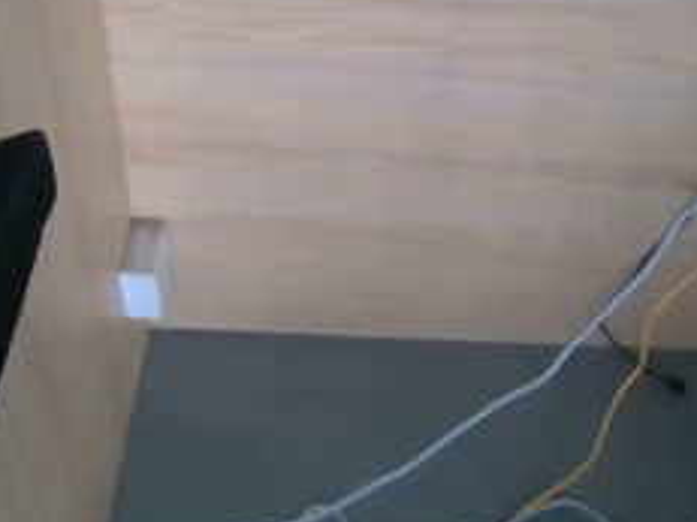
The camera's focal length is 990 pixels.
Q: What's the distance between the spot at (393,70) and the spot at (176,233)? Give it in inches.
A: About 13.0 in.
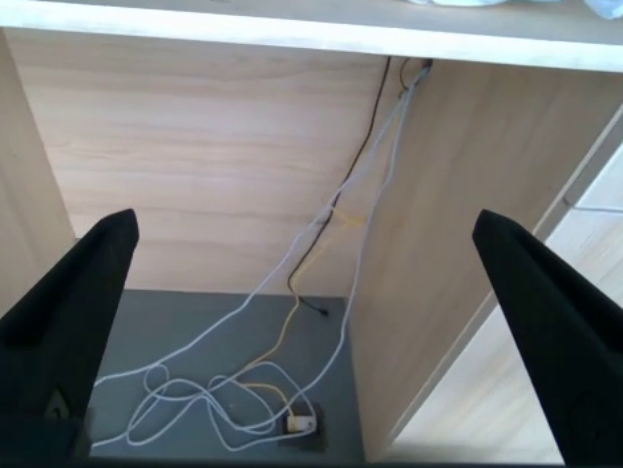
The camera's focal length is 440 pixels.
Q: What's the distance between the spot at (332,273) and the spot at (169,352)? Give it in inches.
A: About 19.2 in.
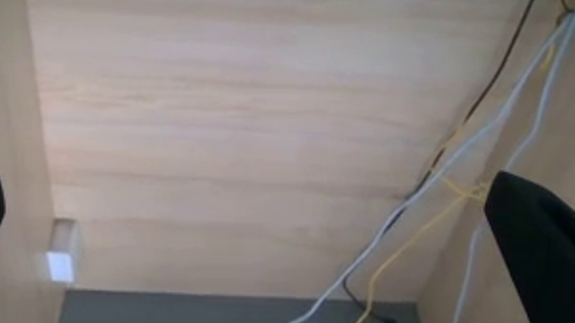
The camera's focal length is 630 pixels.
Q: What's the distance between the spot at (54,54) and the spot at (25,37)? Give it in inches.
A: About 2.3 in.
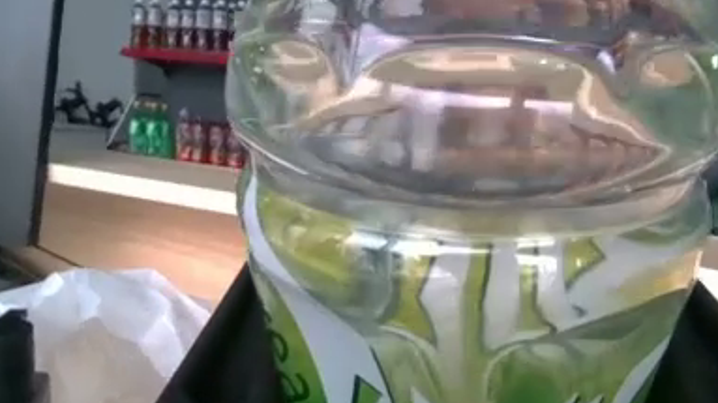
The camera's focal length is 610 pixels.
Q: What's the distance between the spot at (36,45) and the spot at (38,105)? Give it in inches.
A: About 2.4 in.
